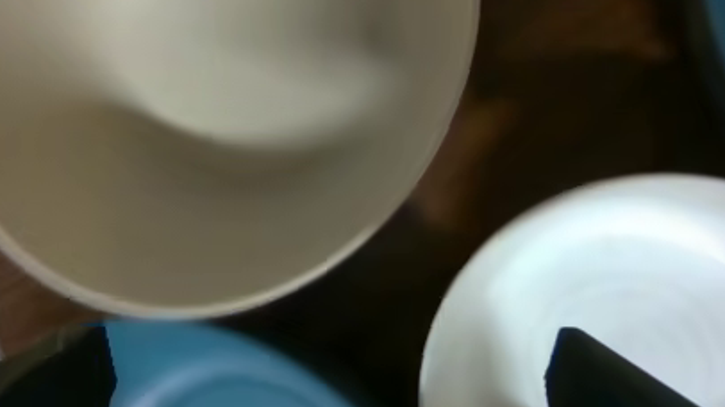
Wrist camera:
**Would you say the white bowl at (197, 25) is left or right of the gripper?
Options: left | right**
left

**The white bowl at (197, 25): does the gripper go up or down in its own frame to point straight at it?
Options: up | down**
up

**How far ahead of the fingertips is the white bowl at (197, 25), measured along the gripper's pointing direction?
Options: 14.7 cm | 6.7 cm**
14.7 cm

